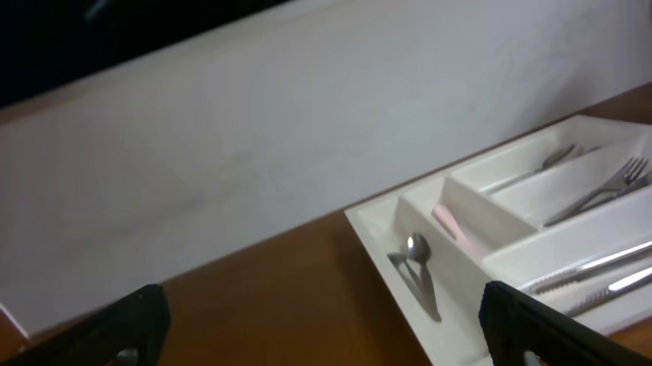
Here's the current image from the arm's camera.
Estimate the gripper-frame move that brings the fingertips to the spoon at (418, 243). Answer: 12.4 cm to the right, then 19.9 cm down, then 29.9 cm forward
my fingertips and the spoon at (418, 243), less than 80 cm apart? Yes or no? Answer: yes
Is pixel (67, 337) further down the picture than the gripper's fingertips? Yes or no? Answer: yes
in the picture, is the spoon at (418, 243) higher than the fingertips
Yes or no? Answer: yes
